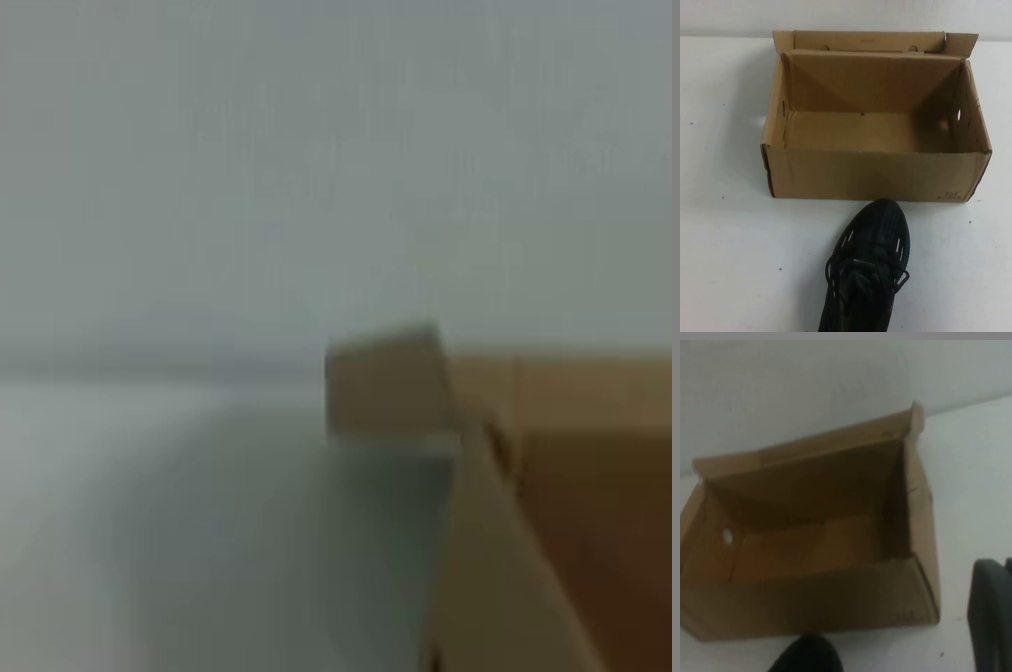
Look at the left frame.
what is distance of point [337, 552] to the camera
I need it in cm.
71.1
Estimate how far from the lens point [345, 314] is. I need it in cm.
82.1
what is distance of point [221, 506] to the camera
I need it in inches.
28.8
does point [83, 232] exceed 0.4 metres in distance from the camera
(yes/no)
yes
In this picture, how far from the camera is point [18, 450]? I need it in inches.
29.6
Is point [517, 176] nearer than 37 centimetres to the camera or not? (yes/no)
no
